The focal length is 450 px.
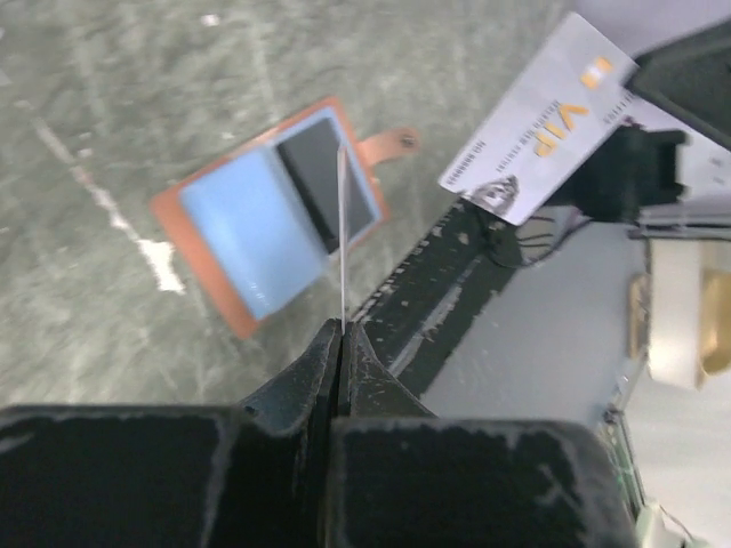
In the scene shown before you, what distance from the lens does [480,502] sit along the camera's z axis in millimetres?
30

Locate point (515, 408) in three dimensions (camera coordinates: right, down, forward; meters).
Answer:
(0.182, 0.158, 0.537)

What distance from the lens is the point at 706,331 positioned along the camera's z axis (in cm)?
81.2

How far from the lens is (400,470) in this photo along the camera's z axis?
0.03 meters

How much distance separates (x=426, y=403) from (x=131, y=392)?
260 mm

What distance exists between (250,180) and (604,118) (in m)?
0.20

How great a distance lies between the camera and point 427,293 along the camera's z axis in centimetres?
41.6

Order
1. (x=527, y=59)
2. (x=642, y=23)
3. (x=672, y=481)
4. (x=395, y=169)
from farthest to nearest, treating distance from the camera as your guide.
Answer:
(x=672, y=481) > (x=642, y=23) > (x=527, y=59) > (x=395, y=169)

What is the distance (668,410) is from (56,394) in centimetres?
164.6

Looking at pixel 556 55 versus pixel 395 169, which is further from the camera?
pixel 395 169

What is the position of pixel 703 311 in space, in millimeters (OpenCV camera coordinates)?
(605, 61, 790)

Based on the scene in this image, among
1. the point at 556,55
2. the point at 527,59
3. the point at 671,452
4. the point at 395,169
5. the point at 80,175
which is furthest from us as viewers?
the point at 671,452

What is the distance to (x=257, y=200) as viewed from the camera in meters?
0.28

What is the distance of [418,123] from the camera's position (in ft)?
1.29

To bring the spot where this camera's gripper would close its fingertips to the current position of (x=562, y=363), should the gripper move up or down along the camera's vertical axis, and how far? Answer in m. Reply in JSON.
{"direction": "down", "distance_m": 0.101}

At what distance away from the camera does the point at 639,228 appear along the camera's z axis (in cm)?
74.1

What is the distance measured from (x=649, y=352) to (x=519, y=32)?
666 mm

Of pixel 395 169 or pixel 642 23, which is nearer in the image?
pixel 395 169

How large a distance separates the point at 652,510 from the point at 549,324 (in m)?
0.53

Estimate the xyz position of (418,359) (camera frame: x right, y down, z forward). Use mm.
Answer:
(49, 75, 407)

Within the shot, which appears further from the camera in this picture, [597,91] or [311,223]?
[311,223]

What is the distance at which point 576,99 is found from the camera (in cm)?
18.7

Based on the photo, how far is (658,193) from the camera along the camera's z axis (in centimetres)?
39.7

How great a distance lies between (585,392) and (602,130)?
22.97 inches

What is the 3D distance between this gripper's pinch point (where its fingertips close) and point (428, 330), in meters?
0.27

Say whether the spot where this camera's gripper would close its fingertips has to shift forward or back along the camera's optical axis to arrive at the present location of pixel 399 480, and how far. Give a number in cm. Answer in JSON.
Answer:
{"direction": "back", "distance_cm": 11.8}

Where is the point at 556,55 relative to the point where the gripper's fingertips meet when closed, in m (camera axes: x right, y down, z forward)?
(0.075, -0.106, 0.025)
